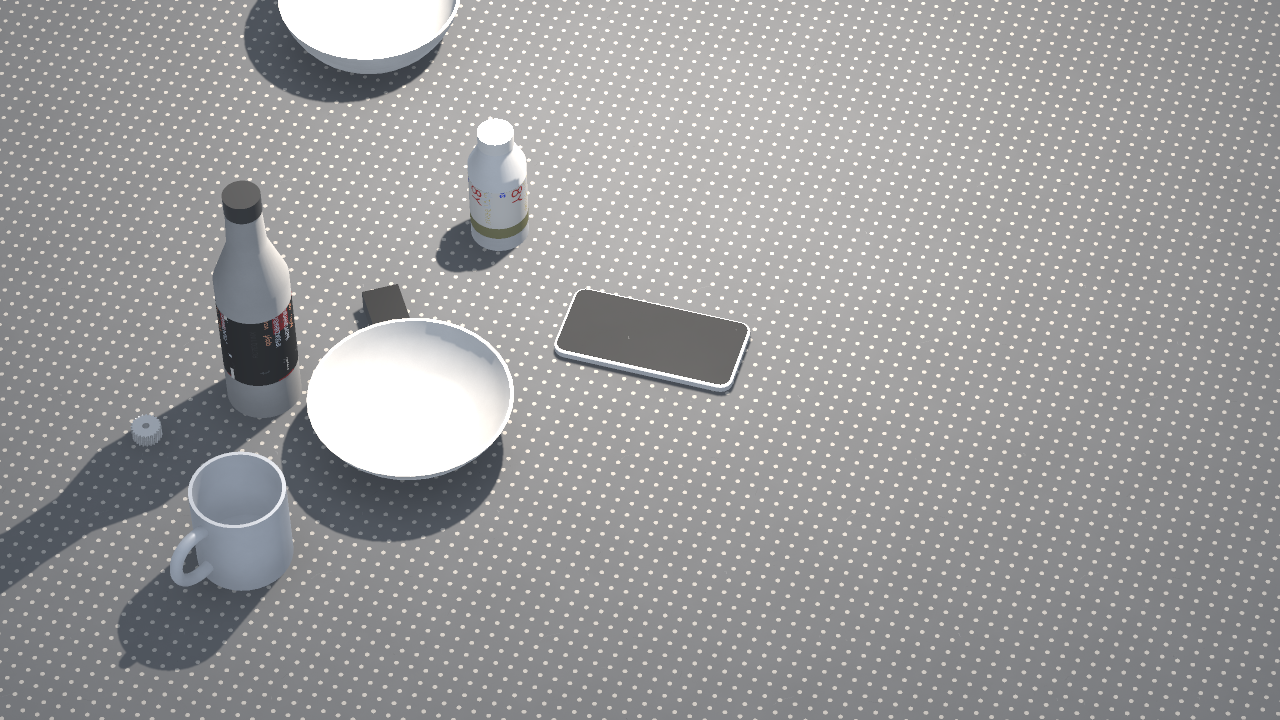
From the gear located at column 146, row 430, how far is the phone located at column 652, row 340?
0.42 m
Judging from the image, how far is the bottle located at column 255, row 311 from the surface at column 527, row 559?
0.29 m
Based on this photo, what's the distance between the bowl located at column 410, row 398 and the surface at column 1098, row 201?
0.61 m
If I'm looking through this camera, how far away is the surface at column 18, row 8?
3.54 m
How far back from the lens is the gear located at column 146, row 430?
3.21 m
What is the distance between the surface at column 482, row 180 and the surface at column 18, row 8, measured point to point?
0.51 m
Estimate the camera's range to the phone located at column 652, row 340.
3.28 m
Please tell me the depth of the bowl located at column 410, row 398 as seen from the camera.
3.24 m
